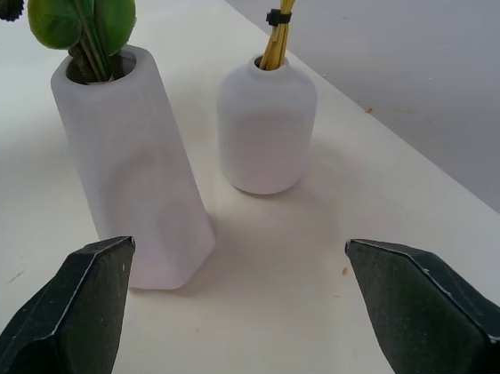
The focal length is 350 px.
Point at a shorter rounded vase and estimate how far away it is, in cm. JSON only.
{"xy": [266, 124], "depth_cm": 23.4}
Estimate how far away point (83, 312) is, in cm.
6.6
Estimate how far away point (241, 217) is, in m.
0.271
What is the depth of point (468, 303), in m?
0.062
